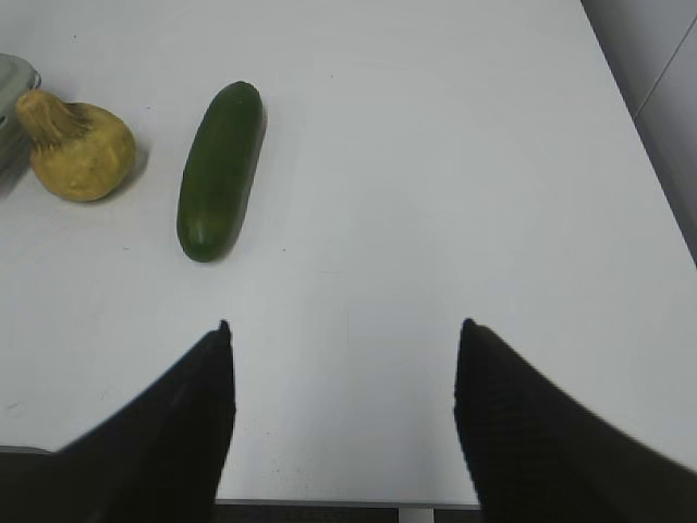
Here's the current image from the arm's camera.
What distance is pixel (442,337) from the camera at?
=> 0.37 metres.
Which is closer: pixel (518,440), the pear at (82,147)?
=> Pixel (518,440).
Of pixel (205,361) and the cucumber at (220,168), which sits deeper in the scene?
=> The cucumber at (220,168).
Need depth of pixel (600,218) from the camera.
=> 0.43 metres.
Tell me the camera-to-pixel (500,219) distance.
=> 0.43 metres.
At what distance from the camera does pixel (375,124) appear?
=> 0.49 metres.
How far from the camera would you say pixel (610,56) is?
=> 0.61 metres.
